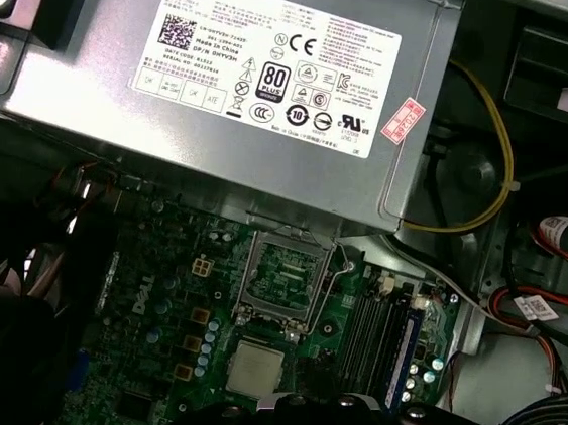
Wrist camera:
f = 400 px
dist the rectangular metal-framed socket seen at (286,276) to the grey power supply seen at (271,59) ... 163 millimeters.
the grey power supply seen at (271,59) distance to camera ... 127 millimeters.
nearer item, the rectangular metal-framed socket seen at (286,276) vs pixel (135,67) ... Pixel (135,67).
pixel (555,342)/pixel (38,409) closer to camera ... Pixel (38,409).
